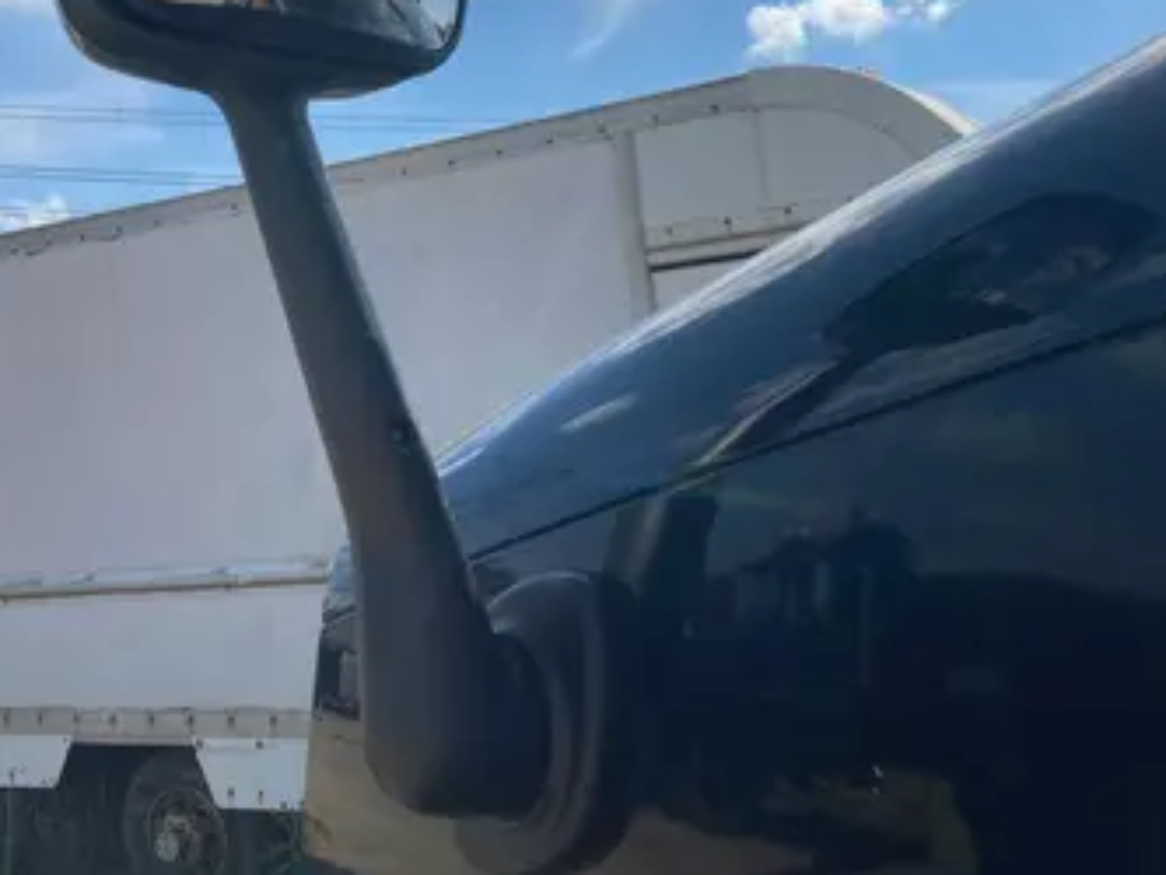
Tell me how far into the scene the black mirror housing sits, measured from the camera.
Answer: Approximately 1.63m.
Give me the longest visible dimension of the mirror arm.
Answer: Approximately 0.49m.
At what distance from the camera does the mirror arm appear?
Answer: Approximately 1.64m.
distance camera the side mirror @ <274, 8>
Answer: Approximately 1.63m.
